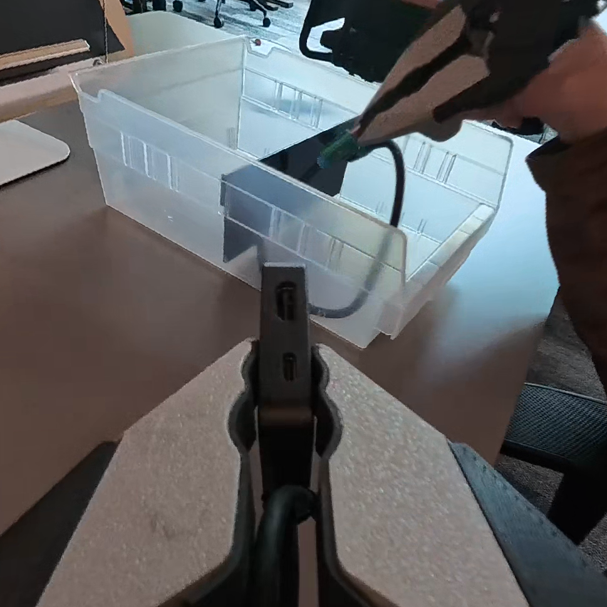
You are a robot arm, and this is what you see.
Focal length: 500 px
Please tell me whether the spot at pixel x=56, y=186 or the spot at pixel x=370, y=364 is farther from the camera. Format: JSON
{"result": "spot at pixel x=56, y=186"}
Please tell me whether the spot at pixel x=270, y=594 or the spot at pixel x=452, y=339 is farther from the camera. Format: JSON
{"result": "spot at pixel x=452, y=339"}
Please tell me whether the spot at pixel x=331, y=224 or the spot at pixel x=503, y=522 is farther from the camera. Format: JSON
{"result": "spot at pixel x=331, y=224"}
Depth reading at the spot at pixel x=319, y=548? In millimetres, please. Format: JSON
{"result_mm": 75}
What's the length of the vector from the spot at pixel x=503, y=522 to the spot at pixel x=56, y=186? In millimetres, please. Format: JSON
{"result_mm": 489}
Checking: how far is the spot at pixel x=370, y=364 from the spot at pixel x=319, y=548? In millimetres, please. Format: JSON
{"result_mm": 291}
